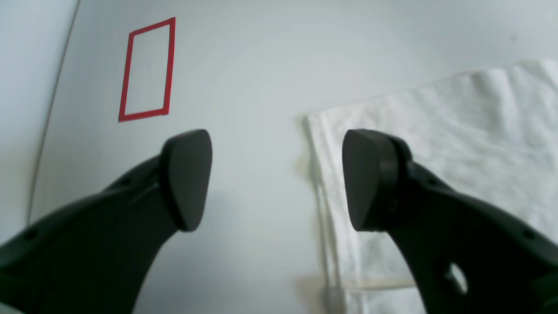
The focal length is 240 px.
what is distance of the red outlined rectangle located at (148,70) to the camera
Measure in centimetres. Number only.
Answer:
34.3
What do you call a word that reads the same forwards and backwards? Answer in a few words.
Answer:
A palindrome
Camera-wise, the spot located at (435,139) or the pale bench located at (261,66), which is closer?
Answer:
spot located at (435,139)
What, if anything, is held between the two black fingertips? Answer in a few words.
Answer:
Nothing, the gap is empty
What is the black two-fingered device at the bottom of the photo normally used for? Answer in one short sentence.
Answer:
It is used to grip and pick up objects.
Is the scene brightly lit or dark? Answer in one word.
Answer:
Bright
